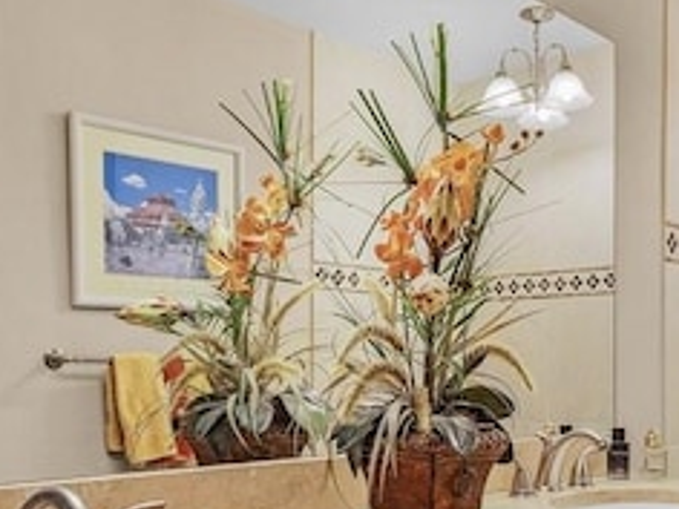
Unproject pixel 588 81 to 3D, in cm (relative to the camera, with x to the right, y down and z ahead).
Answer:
(59, -40, 217)

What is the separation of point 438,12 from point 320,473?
0.92 m

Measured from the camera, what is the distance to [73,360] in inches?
51.5

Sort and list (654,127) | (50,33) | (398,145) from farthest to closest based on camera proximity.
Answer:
(654,127)
(398,145)
(50,33)

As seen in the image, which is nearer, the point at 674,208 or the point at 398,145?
the point at 398,145

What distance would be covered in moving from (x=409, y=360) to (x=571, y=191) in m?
0.85

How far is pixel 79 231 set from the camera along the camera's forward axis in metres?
1.33

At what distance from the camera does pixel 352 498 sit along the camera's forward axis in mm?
1562

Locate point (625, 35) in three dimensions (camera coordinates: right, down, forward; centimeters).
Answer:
(72, -54, 229)

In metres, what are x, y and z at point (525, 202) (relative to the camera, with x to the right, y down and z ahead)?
(0.41, -0.11, 2.01)

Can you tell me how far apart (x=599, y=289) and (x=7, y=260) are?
1337mm

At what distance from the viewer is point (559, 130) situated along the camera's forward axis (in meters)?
2.10

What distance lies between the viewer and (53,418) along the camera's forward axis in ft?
4.19

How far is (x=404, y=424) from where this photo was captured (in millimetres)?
1344

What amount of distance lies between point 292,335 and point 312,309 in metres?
0.06

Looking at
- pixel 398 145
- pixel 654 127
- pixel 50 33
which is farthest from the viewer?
pixel 654 127

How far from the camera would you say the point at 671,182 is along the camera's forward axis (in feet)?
7.82

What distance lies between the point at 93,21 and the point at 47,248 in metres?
0.32

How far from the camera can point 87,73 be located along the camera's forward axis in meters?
1.36

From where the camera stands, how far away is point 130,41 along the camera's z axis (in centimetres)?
141

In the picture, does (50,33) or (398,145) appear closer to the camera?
(50,33)

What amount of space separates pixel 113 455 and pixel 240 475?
0.20 meters

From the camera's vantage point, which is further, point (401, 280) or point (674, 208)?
point (674, 208)
